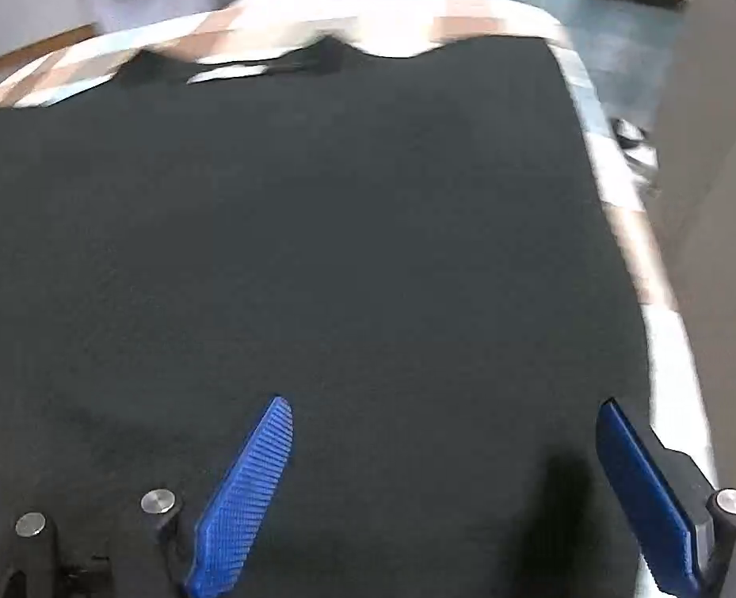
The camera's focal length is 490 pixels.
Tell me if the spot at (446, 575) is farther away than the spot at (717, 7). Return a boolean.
False

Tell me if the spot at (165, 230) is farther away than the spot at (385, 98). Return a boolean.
False

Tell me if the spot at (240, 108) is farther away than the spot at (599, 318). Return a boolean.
True

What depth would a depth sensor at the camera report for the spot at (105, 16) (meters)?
1.663

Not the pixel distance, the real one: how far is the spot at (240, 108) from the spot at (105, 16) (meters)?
2.088

